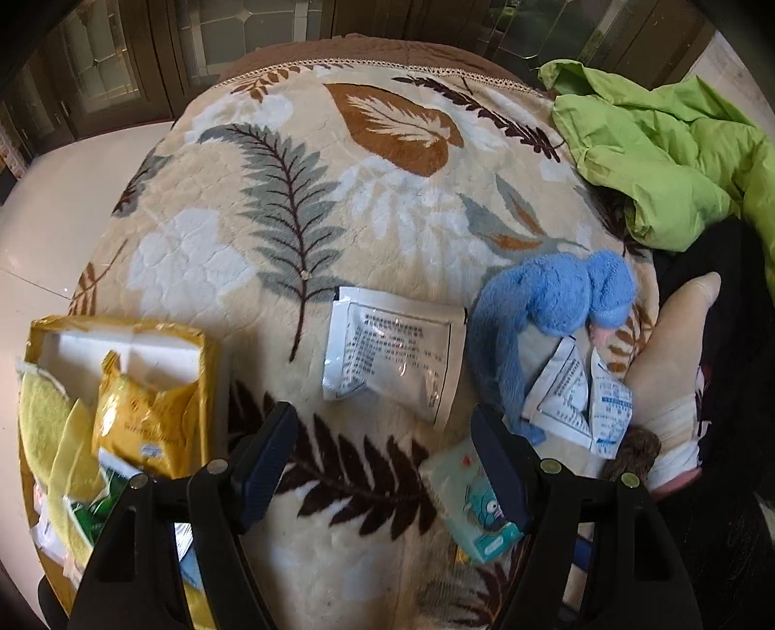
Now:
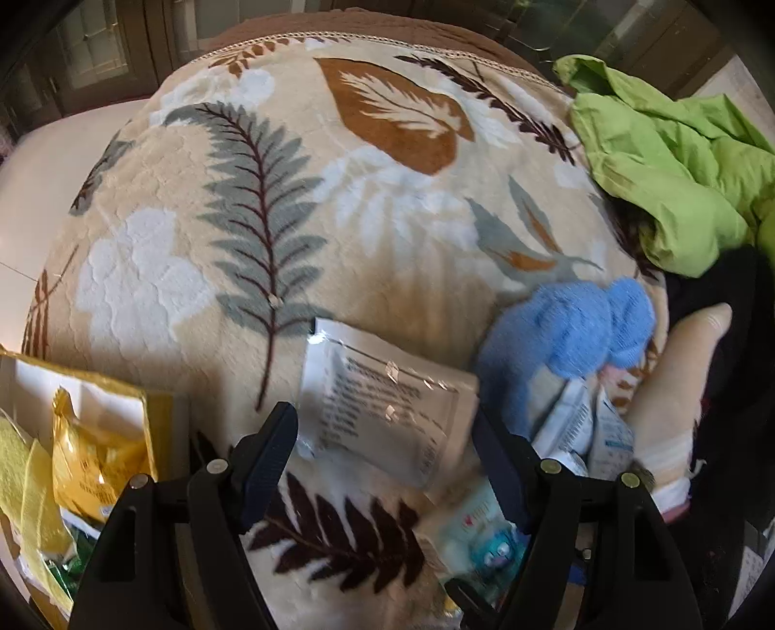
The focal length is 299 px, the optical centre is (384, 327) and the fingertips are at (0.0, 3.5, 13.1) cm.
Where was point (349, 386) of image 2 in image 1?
[366, 336]
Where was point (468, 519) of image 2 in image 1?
[467, 459]
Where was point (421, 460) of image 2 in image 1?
[428, 397]
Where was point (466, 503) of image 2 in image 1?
[465, 443]
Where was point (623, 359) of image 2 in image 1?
[608, 319]
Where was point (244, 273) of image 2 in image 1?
[280, 255]
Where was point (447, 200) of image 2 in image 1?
[441, 196]
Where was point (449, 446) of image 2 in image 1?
[448, 376]
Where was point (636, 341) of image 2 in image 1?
[619, 302]
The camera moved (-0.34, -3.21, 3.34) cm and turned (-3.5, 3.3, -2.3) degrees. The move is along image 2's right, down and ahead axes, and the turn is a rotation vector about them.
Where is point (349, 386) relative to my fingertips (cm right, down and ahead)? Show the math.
Same point in image 1: (366, 336)
Lens distortion: small
With the camera's turn undone = (366, 336) rotated by (3.5, -3.3, 2.3) degrees = (349, 317)
Shift in y = 317 - 386 = -69 px
Pixels from centre = 317 - 327 = -10 px
Depth = (focal length · move down - pixels from centre · move ahead) / shift = (299 · (-3.21) - (-10) · 3.34) / (-69) = (-959.79 - (-33.4)) / (-69) = -926.39 / (-69) = 13.4 cm
Right of the camera = (x - centre x) · depth / focal length = (349 - 384) · 13.4 / 299 = -1.6 cm
Down from the camera = (y - centre y) · depth / focal length = (386 - 327) · 13.4 / 299 = 2.6 cm
Offset = (right, down, depth) - fingertips = (-1.6, 2.6, 13.4) - (0.0, 3.5, 13.1) = (-1.6, -0.9, 0.3) cm
Would the fingertips close on that exact spot? maybe
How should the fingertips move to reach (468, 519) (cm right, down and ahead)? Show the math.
Same point in image 1: (467, 459)
Lens distortion: too large to triangulate
Depth ≈ 12.0 cm
Right of the camera ≈ 4.1 cm
Down from the camera ≈ 9.4 cm
Offset = (right, down, depth) - fingertips = (4.1, 9.4, 12.0) - (0.0, 3.5, 13.1) = (4.1, 5.9, -1.1) cm
Would the fingertips close on that exact spot? no
